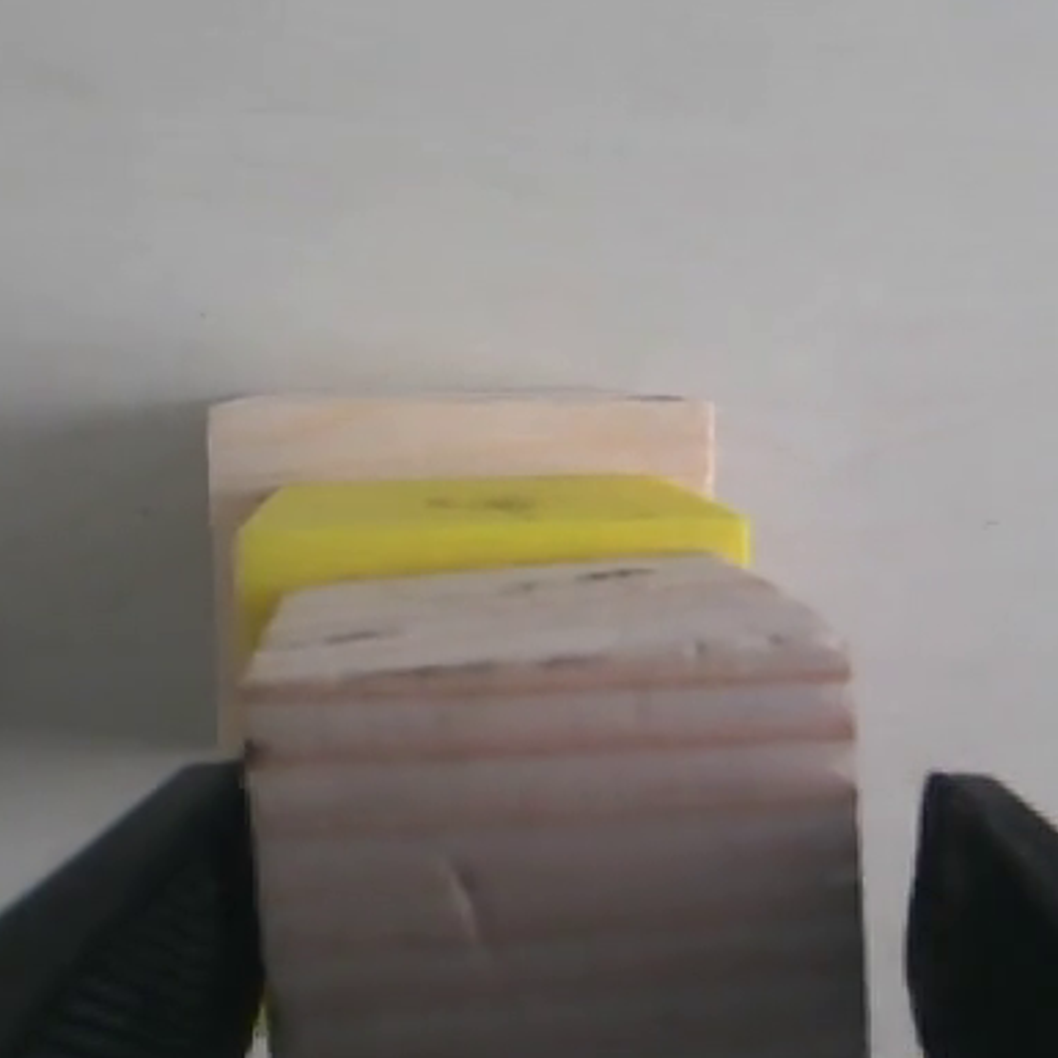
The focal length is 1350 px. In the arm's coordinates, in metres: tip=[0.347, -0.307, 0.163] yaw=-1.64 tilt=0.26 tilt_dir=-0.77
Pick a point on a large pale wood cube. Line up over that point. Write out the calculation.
Large pale wood cube: at (556, 801)
Going straight down, the gripper lands at: (609, 868)
Gap right in the picture ≈ -0.007 m
Gap up in the picture ≈ 0.010 m
Picture right, in the arm's axes = (cos(yaw), sin(yaw)) = (cos(-1.64), sin(-1.64)) = (-0.069, -0.998)
Picture up, in the arm's axes = (-sin(yaw), cos(yaw)) = (0.998, -0.069)
Move = gap right × picture right + gap up × picture up = -0.007 × (-0.069, -0.998) + 0.010 × (0.998, -0.069) = (0.010, 0.006) m
Goal = tip + move = (0.347, -0.307) + (0.010, 0.006) = (0.357, -0.301) m
Length of the move = √(0.010² + 0.006²) = 0.012 m
Lined up already (within 0.02 m)? 0.012 < 0.02, so yes
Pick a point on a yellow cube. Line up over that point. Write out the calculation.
Yellow cube: at (311, 534)
Going straight down, the gripper lands at: (609, 868)
Gap right in the picture ≈ -0.027 m
Gap up in the picture ≈ 0.022 m
Picture right, in the arm's axes = (cos(yaw), sin(yaw)) = (cos(-1.64), sin(-1.64)) = (-0.069, -0.998)
Picture up, in the arm's axes = (-sin(yaw), cos(yaw)) = (0.998, -0.069)
Move = gap right × picture right + gap up × picture up = -0.027 × (-0.069, -0.998) + 0.022 × (0.998, -0.069) = (0.024, 0.025) m
Goal = tip + move = (0.347, -0.307) + (0.024, 0.025) = (0.371, -0.282) m
Length of the move = √(0.024² + 0.025²) = 0.035 m
Lined up already (within 0.02 m)? 0.035 ≥ 0.02, so no
